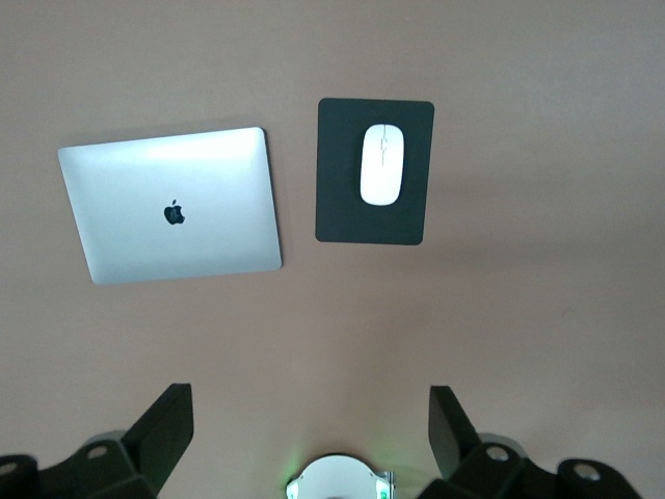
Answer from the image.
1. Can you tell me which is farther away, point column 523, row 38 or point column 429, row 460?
Point column 429, row 460.
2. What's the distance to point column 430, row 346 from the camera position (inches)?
26.3 inches.
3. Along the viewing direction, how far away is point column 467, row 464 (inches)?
4.0 inches.
